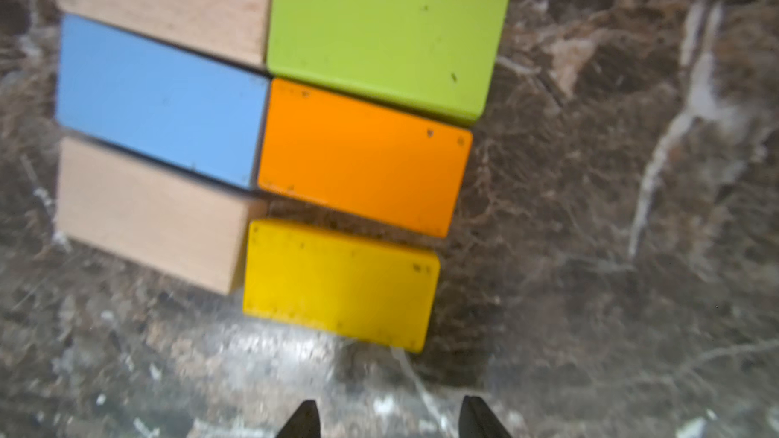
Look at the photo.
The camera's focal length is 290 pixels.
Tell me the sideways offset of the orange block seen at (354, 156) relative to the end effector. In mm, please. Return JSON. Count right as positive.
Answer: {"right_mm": -11}
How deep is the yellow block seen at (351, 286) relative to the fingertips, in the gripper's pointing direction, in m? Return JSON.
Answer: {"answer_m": 0.012}
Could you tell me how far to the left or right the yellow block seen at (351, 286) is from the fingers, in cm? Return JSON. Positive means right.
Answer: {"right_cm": -1.3}
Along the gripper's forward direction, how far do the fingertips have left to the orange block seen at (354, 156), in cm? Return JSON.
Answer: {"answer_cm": 2.1}
